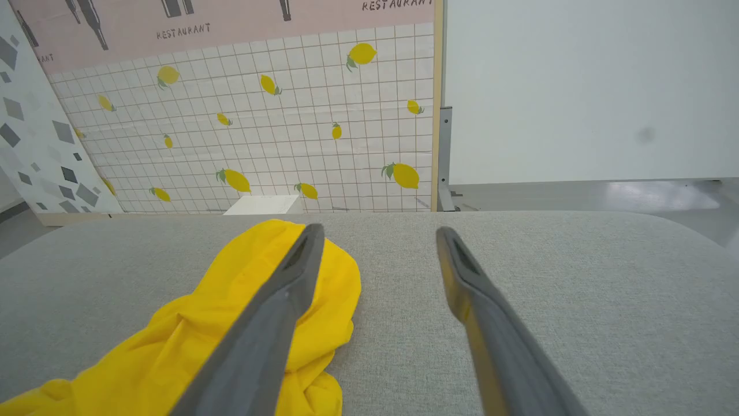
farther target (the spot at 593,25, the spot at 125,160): spot at 125,160
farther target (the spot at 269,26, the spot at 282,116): spot at 282,116
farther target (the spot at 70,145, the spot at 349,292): spot at 70,145
